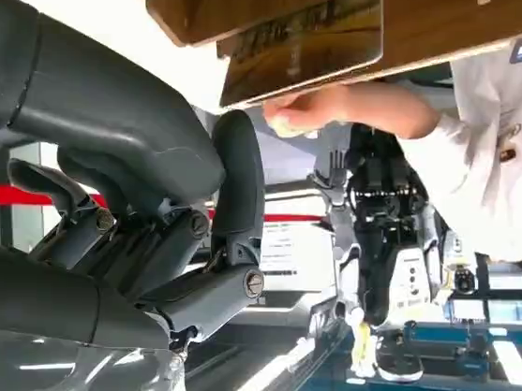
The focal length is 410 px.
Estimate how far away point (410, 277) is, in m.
1.912
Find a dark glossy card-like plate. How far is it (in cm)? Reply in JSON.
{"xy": [299, 44], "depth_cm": 13.6}
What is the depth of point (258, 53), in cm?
14.6
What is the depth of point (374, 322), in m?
1.894
